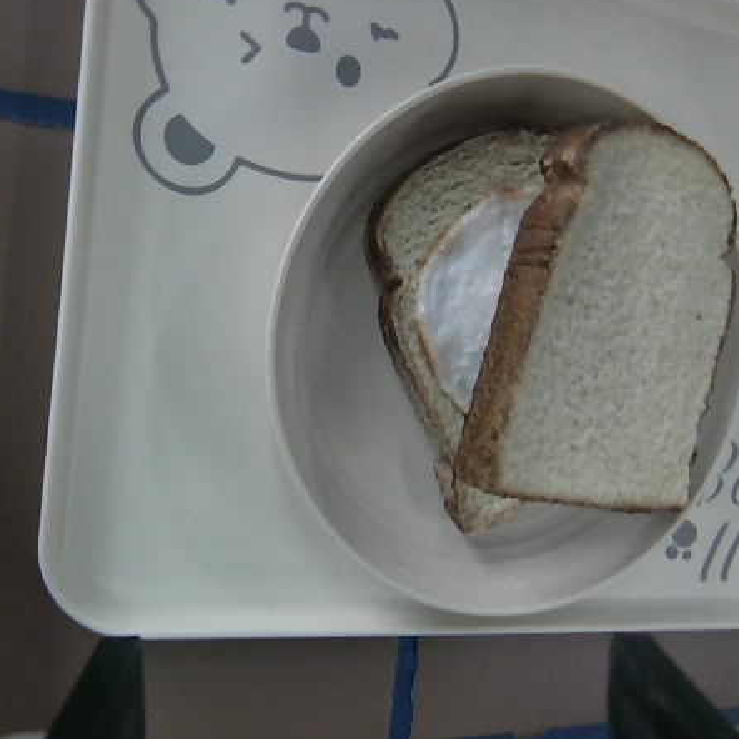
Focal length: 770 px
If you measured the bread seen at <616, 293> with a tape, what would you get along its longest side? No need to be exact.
122 mm

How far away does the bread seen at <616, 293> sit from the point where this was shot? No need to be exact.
242 mm

